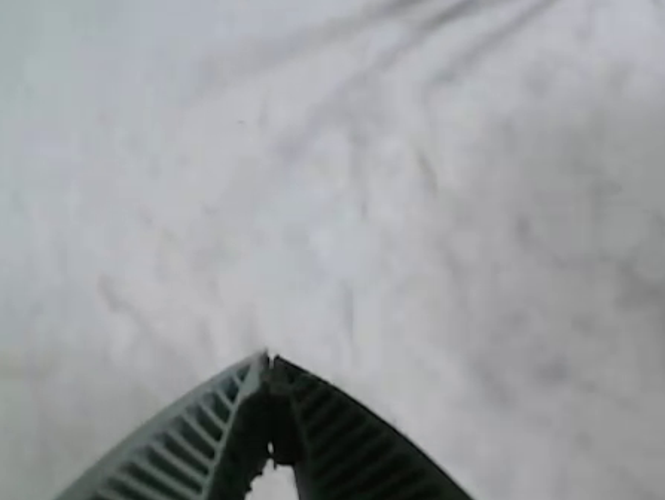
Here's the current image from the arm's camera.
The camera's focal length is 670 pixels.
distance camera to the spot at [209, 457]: 9.9 centimetres.
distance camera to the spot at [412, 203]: 20.6 centimetres.
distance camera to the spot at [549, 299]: 18.7 centimetres.
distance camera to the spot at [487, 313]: 18.9 centimetres.
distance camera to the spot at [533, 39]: 21.9 centimetres.
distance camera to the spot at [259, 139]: 22.8 centimetres.
